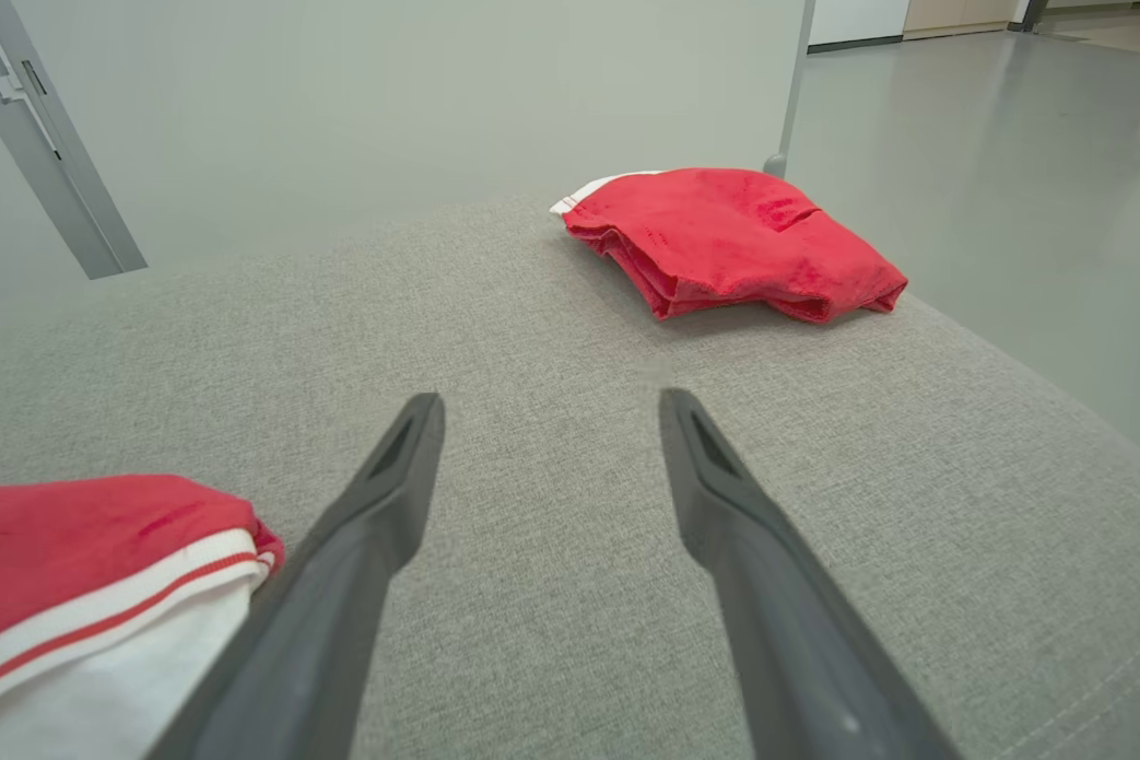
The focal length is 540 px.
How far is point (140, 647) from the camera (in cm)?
14.3
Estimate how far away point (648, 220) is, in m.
0.289
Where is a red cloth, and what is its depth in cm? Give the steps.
Location: (719, 238)
Edges: (583, 240), (873, 248)
Apparent span = sqrt((873 - 583)^2 + (248 - 240)^2) = 290 px
True span: about 16.1 cm
Depth = focal length * true span / apparent span = 540 * 16.1 / 290 = 30.0 cm
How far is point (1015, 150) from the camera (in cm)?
214.7
